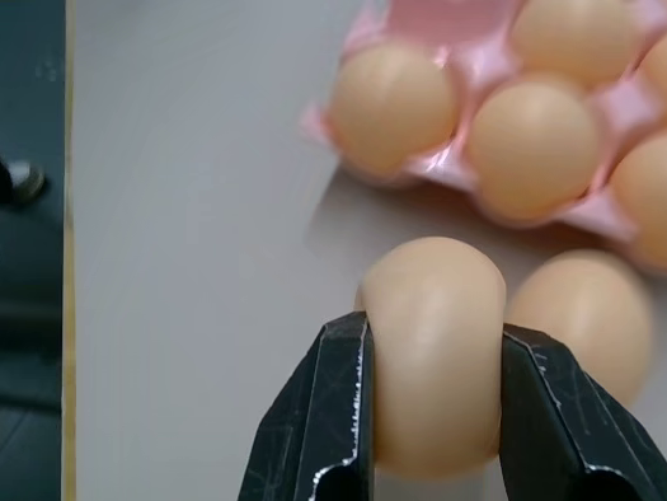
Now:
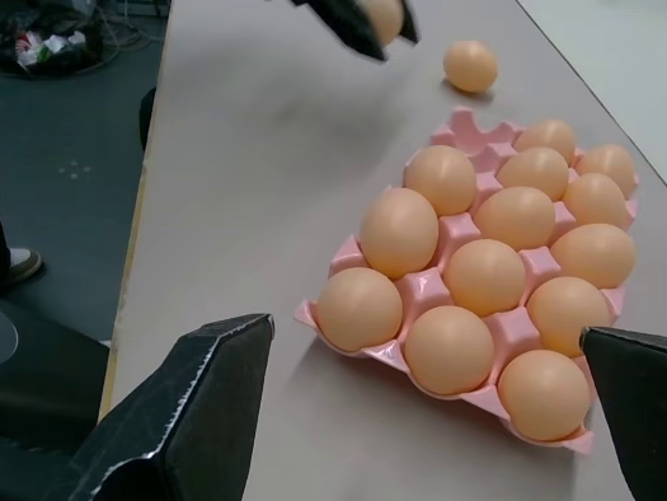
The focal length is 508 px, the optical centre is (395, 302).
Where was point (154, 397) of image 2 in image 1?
on the gripper
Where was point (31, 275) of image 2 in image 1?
[36, 194]
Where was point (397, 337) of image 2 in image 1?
[450, 144]
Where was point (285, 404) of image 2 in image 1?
[305, 259]
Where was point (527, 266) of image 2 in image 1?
[630, 22]
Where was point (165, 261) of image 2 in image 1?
[116, 93]
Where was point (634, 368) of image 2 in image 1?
on the gripper
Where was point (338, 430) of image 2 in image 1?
hidden
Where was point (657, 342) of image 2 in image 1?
on the gripper
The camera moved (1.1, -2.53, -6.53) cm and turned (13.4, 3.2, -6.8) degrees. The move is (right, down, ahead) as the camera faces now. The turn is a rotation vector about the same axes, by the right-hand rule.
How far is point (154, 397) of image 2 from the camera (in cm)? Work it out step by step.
In image 1: it moves with the camera, so can't triangulate
Depth: about 6.3 cm
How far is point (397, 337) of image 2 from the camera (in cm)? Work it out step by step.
In image 1: (450, 144)
Lens distortion: small
Without the rotation = (450, 144) rotated by (-13.4, -3.2, 6.8) degrees = (430, 273)
Disparity in y = 273 - 337 = -64 px
Pixels from centre = 273 - 302 = -29 px
Depth = (focal length * move down - pixels from centre * move ahead) / disparity = (508 * (-2.53) - (-29) * (-6.53)) / (-64) = (-1285.24 - 189.37) / (-64) = -1474.61 / (-64) = 23.0 cm
